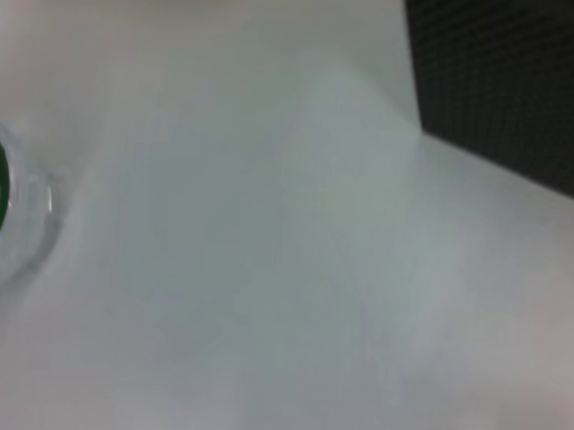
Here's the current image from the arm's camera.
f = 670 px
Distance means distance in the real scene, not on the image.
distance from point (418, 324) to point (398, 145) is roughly 55mm
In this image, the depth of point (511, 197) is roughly 197mm.
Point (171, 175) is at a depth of 225mm.
